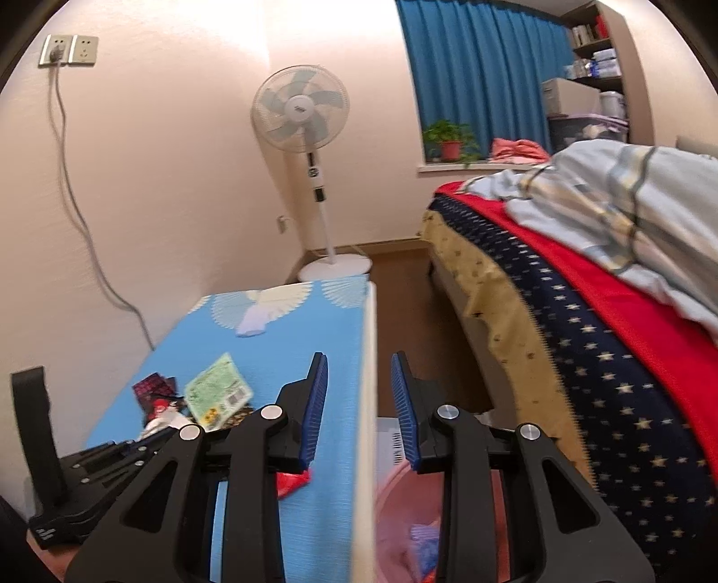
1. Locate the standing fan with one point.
<305, 117>
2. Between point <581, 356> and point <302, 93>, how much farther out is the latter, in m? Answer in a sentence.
Taking point <581, 356> as the reference, point <302, 93> is farther away by 0.748 m.
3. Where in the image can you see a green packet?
<218, 390>
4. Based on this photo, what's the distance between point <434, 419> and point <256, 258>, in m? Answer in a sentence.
The Euclidean distance from point <434, 419> to point <256, 258> measures 1.074 m.
